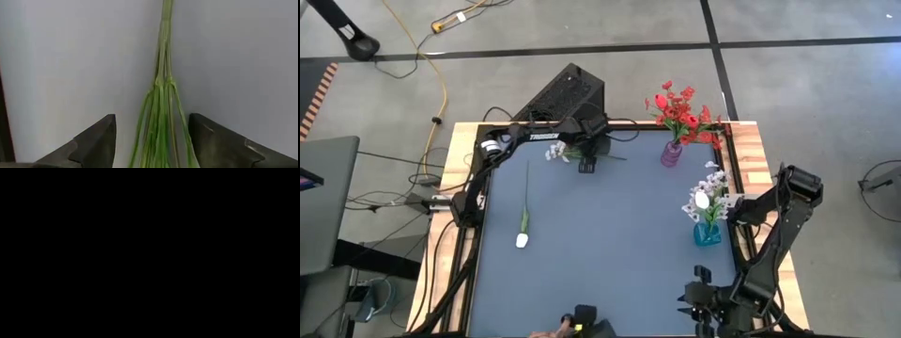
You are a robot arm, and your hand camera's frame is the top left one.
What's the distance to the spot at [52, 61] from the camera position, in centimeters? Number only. 11.3
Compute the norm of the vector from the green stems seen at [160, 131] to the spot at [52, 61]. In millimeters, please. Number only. 75
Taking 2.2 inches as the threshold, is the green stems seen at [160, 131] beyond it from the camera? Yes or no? Yes.
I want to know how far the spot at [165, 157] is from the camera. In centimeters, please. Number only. 10.8
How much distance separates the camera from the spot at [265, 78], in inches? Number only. 3.7
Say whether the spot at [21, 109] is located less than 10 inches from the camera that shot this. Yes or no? Yes.
